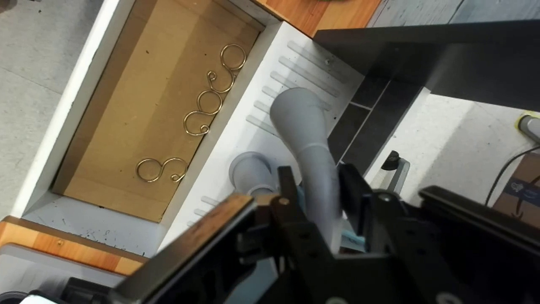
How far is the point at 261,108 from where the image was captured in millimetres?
350

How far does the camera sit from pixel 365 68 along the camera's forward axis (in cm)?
32.8

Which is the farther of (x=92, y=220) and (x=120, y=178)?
(x=120, y=178)

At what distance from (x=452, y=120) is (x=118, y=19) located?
102.7 centimetres

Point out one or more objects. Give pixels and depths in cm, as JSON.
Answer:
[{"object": "white sink basin", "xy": [253, 85], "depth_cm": 34.0}]

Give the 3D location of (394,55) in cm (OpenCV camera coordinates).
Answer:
(9.5, -7.4, 23.7)

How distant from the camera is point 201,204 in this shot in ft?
1.221

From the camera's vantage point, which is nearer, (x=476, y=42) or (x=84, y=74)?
(x=476, y=42)

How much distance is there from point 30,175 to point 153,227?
0.569 ft

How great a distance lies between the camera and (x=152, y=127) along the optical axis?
1.377ft

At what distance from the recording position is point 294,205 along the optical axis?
0.124m

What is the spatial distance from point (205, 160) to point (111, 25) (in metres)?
0.170

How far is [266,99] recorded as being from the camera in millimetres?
348

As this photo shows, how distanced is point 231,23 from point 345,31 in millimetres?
183

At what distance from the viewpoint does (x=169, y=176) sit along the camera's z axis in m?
0.453

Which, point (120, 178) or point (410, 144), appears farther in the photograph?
point (410, 144)

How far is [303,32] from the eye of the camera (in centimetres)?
33.6

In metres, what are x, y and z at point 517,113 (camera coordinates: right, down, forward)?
(0.866, -0.136, 1.085)
